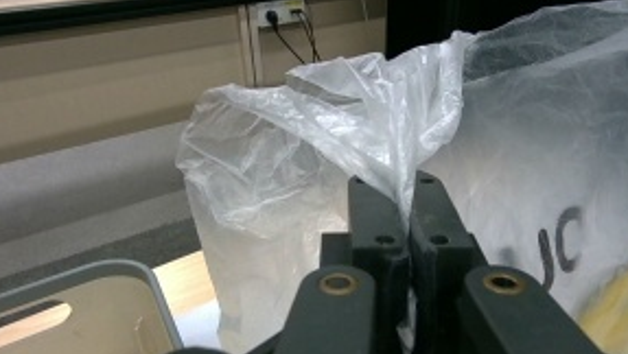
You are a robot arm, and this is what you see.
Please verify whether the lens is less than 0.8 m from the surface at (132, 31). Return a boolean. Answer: False
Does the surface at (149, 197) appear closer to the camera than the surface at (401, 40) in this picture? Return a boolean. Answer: False
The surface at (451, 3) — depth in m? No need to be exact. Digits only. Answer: 1.3
